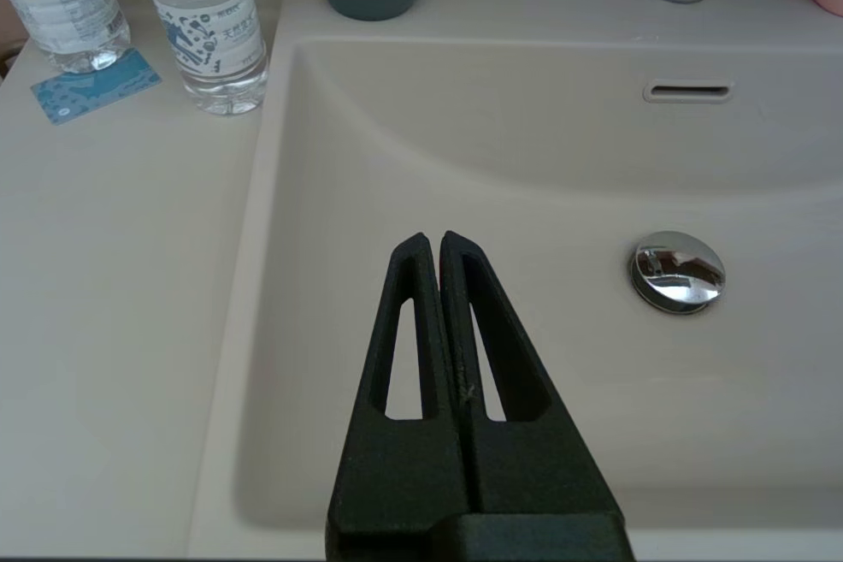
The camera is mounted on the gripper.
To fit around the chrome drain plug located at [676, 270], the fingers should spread seven centimetres.
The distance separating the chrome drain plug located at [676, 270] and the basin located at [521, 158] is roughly fifteen centimetres.
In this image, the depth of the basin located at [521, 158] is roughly forty-five centimetres.
